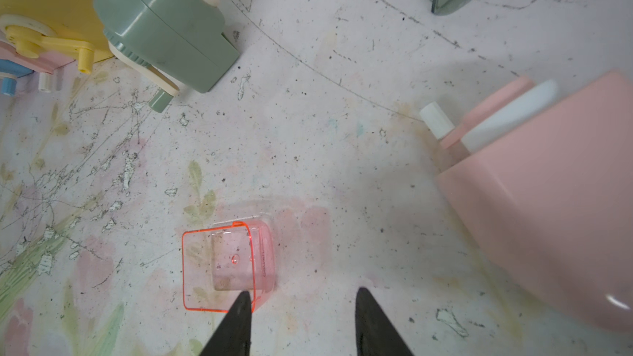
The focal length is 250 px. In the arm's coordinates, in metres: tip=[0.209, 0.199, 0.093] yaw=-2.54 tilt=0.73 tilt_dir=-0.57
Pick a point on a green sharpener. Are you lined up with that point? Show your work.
Green sharpener: at (166, 21)
Spot straight below the gripper: (340, 266)
Error right in the picture ≈ -0.096 m
Error up in the picture ≈ 0.147 m
Picture right, in the arm's axes = (cos(yaw), sin(yaw)) = (cos(-2.54), sin(-2.54)) = (-0.824, -0.566)
Picture up, in the arm's axes = (-sin(yaw), cos(yaw)) = (0.566, -0.824)
Move = error right × picture right + error up × picture up = -0.096 × (-0.824, -0.566) + 0.147 × (0.566, -0.824) = (0.162, -0.067) m
Goal = tip + move = (0.209, 0.199) + (0.162, -0.067) = (0.371, 0.132) m
Distance to move = √(0.162² + (-0.067)²) = 0.175 m
Lined up (within 0.02 m)? 0.175 ≥ 0.02, so no
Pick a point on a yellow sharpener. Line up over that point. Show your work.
Yellow sharpener: at (41, 14)
Spot straight below the gripper: (340, 266)
Error right in the picture ≈ -0.246 m
Error up in the picture ≈ 0.193 m
Picture right, in the arm's axes = (cos(yaw), sin(yaw)) = (cos(-2.54), sin(-2.54)) = (-0.824, -0.566)
Picture up, in the arm's axes = (-sin(yaw), cos(yaw)) = (0.566, -0.824)
Move = error right × picture right + error up × picture up = -0.246 × (-0.824, -0.566) + 0.193 × (0.566, -0.824) = (0.312, -0.020) m
Goal = tip + move = (0.209, 0.199) + (0.312, -0.020) = (0.521, 0.179) m
Distance to move = √(0.312² + (-0.020)²) = 0.313 m
Lined up before the move (within 0.02 m)? 0.313 ≥ 0.02, so no
